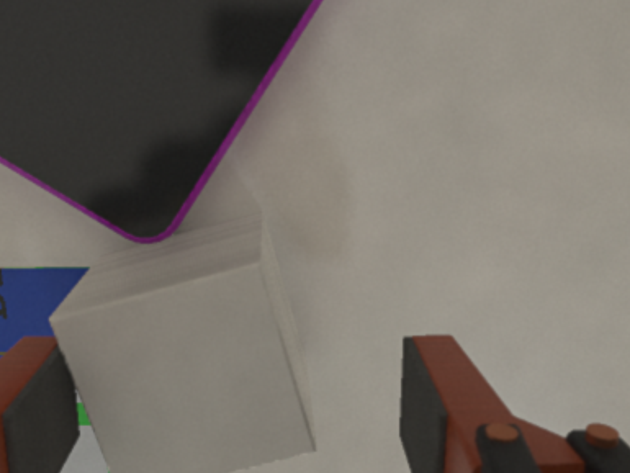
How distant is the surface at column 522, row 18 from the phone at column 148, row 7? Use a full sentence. The phone at column 148, row 7 and the surface at column 522, row 18 are 9.0 centimeters apart.
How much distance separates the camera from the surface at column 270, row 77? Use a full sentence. By my estimate, the surface at column 270, row 77 is 15.8 centimeters from the camera.
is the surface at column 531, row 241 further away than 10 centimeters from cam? yes
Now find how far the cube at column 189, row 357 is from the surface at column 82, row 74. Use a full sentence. As the crow flies, the surface at column 82, row 74 to the cube at column 189, row 357 is 7.1 centimeters.
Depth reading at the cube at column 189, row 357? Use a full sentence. The depth of the cube at column 189, row 357 is 13.6 centimeters.
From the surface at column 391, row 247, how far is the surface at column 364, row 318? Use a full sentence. The segment joining the surface at column 391, row 247 and the surface at column 364, row 318 has a length of 2.1 centimeters.
